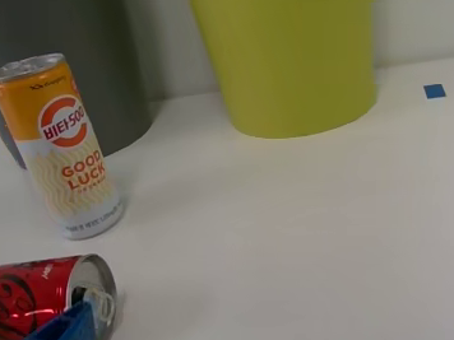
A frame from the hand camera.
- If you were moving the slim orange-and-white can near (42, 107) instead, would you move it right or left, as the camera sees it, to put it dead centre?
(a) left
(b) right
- (b) right
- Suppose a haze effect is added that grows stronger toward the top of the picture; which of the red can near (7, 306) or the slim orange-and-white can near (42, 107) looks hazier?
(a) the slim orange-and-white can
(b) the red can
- (a) the slim orange-and-white can
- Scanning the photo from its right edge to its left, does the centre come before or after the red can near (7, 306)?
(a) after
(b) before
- (b) before
